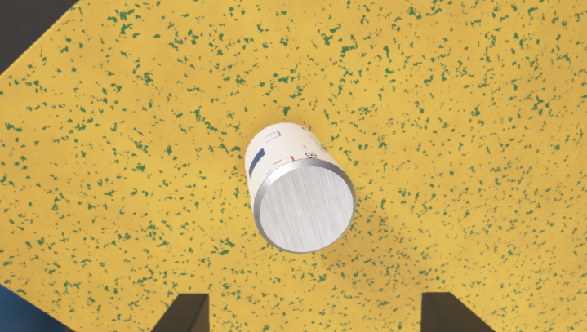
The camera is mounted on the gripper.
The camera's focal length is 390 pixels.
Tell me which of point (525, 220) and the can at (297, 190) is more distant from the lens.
point (525, 220)
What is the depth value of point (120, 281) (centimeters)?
38.5 cm
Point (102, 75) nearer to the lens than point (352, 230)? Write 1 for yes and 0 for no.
1
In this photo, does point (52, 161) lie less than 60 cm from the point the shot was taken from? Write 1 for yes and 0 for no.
1
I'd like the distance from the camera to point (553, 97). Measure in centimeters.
39.9 cm
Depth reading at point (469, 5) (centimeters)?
35.1 cm
